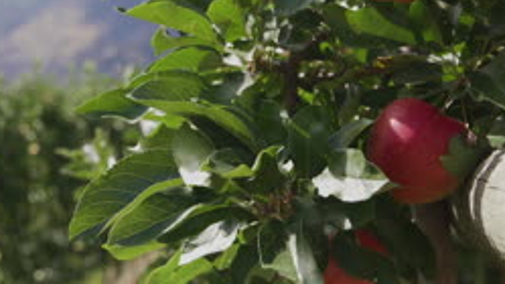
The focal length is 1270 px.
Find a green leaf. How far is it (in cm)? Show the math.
Location: (191, 104)
Endpoints: (138, 86), (252, 130)
Size in the image = sqrt((252 - 138)**2 + (130 - 86)**2) = 122 px
Real size ~ 7.6 cm
Depth = focal length * real size / size in the image = 1270 * 7.6 / 122 = 79.1 cm
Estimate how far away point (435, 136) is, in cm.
75.8
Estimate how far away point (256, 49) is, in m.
0.82
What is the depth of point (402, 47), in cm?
82.2
